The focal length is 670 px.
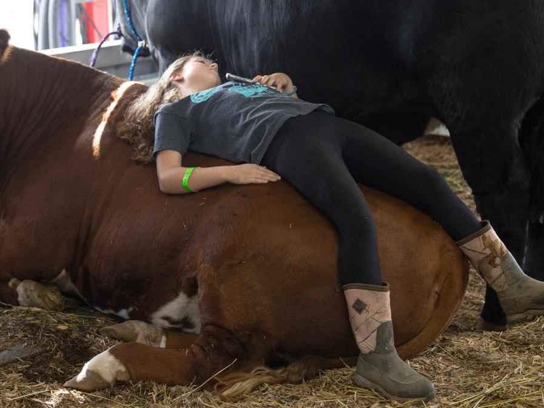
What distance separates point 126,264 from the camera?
2.79 m

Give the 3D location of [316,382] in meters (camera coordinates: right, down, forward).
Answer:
(0.16, 0.65, 2.41)

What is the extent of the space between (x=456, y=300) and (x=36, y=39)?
612cm

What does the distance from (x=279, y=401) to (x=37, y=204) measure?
4.79 ft

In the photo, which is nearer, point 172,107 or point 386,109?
point 172,107

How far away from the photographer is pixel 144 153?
290cm

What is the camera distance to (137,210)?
2.80m

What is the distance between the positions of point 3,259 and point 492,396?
2.12 metres

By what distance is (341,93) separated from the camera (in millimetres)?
3434

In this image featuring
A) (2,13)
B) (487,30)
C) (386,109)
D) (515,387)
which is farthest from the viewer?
(2,13)

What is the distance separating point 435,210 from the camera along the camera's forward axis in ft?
8.36

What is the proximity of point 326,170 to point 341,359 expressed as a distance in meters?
0.71

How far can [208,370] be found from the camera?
7.78 ft

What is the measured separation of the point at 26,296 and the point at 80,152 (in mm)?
693

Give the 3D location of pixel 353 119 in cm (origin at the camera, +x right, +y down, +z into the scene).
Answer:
(43, -44, 348)

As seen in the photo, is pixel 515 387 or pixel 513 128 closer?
pixel 515 387

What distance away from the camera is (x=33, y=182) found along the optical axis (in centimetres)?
306

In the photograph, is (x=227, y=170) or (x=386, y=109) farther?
(x=386, y=109)

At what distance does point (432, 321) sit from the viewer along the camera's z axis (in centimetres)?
256

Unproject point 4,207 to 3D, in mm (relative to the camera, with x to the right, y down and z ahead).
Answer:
(-1252, 14, 3117)

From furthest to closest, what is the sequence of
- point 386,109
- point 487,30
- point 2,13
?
point 2,13 > point 386,109 > point 487,30

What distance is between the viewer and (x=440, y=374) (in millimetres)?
2465

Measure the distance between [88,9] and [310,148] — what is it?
6281 mm
